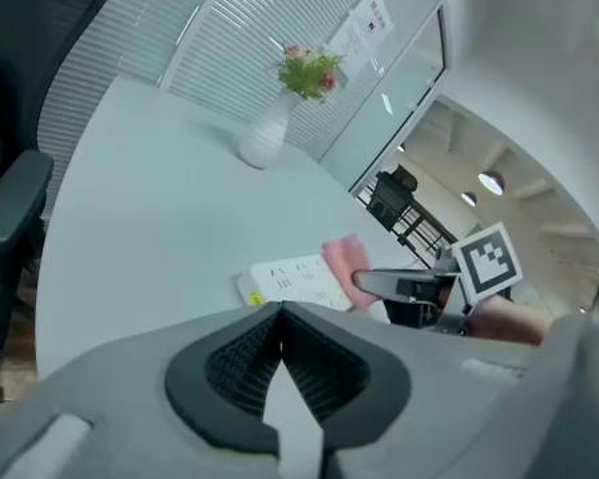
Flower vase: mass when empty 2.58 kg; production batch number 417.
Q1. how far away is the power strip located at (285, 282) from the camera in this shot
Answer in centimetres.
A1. 20.8 cm.

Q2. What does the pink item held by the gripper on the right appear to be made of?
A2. Soft fabric or sponge-like material

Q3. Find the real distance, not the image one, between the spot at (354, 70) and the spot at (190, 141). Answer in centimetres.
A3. 108.9 cm.

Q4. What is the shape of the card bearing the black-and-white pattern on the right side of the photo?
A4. The card is square.

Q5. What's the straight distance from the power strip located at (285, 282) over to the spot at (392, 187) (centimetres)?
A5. 204.0 cm.

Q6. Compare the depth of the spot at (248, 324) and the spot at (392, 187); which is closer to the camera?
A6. The spot at (248, 324).

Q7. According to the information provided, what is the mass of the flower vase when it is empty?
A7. The mass of the flower vase when empty is 2.58 kg.

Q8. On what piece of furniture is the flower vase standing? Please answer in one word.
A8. Table

